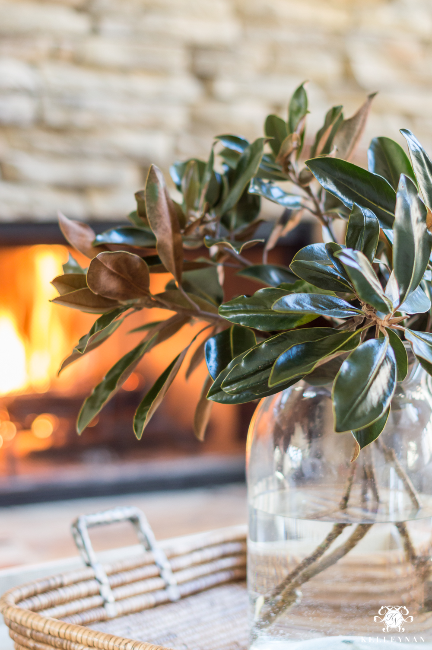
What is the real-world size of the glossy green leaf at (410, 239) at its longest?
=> 114mm.
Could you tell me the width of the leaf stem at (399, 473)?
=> 9mm.
